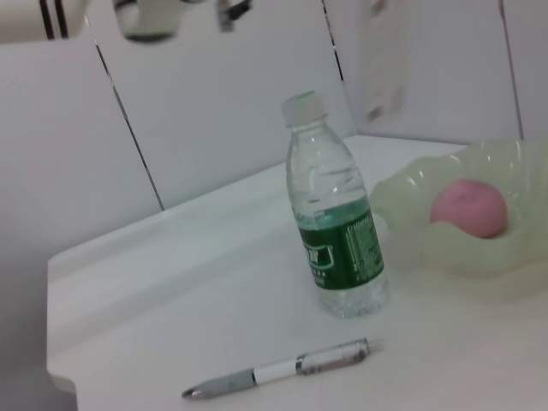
1. Who is nearer to the camera, the spot at pixel (261, 323) or the spot at pixel (274, 148)? Use a full sentence.
Checking the spot at pixel (261, 323) against the spot at pixel (274, 148), the one with less depth is the spot at pixel (261, 323).
2. Report the depth value at the spot at pixel (238, 236). Roughly is fine. Use a full sentence.
The picture puts the spot at pixel (238, 236) at a depth of 68 centimetres.
3. Measure the spot at pixel (238, 236) to the spot at pixel (529, 92), straight line. Roughly is fine. Reply in plain English.
Straight-line distance, the spot at pixel (238, 236) to the spot at pixel (529, 92): 40 centimetres.
